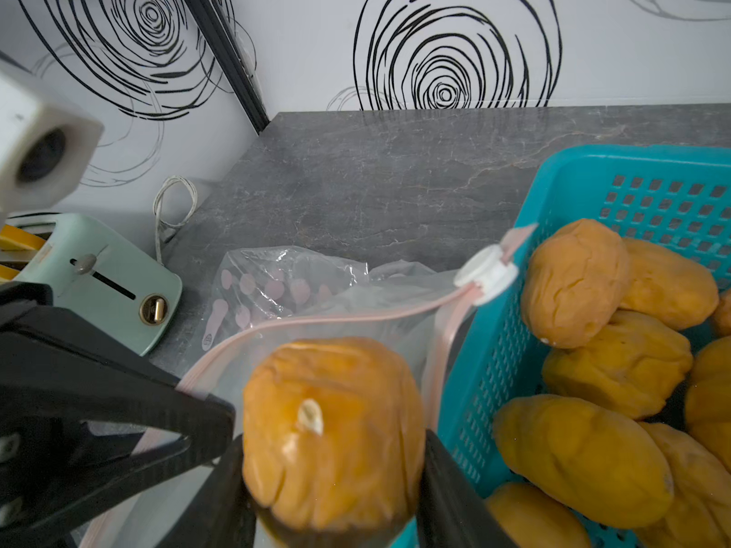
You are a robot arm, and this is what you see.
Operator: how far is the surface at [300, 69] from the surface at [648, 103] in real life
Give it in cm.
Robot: 53.9 cm.
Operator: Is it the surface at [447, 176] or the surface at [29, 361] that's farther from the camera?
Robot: The surface at [447, 176].
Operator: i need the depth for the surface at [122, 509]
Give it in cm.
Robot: 10.5 cm.
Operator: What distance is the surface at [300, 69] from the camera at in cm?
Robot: 59.3 cm.
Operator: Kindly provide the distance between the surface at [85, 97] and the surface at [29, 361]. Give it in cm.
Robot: 57.0 cm.
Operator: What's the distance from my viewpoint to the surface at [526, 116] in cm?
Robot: 45.8 cm.
